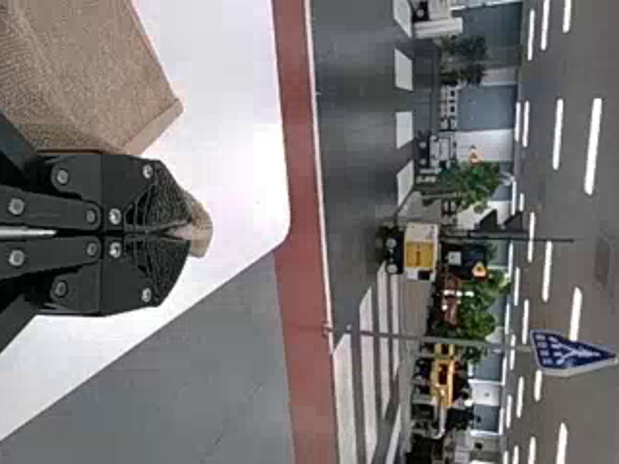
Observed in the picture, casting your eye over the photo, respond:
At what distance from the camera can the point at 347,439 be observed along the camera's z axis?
4040 mm

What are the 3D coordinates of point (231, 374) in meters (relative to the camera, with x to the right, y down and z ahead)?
(-0.396, 0.724, 2.157)

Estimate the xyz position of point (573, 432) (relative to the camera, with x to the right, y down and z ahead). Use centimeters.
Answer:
(389.4, 295.5, 596.9)

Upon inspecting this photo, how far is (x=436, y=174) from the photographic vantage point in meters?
9.129

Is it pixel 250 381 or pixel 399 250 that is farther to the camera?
pixel 399 250

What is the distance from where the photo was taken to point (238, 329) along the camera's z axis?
220.7 centimetres

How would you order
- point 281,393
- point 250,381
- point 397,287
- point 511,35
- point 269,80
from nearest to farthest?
point 269,80, point 250,381, point 281,393, point 397,287, point 511,35

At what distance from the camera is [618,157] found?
14.863 ft

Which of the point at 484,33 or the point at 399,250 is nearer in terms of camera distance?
the point at 399,250

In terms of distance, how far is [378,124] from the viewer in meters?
5.211

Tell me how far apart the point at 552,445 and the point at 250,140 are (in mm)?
8987

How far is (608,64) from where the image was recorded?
16.280 feet

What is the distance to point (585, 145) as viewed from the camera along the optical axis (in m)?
5.842

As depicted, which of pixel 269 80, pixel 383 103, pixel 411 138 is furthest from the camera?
pixel 411 138

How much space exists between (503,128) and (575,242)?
8.913 metres

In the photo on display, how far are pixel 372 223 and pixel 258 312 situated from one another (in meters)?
2.871

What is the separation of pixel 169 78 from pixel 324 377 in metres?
3.357

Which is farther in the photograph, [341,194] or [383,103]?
[383,103]

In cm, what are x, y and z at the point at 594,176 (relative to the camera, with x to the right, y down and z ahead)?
(377.1, -72.9, 533.2)

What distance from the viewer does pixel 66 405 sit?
1.277 m

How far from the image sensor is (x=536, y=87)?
32.201 ft

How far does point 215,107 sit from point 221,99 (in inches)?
0.64

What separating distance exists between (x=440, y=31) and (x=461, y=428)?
8.775 meters
